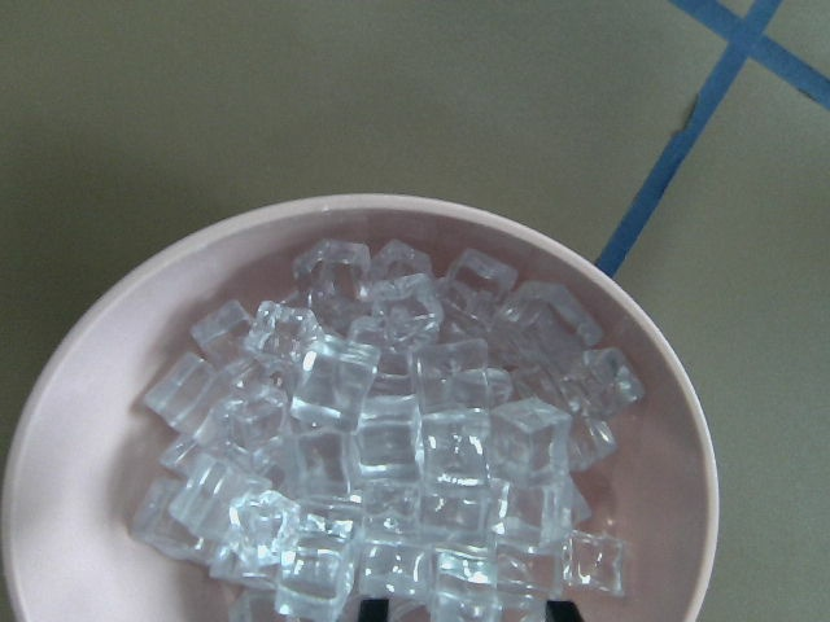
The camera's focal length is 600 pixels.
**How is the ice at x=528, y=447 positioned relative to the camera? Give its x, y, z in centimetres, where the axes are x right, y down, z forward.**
(3.8, 4.7, 20.4)

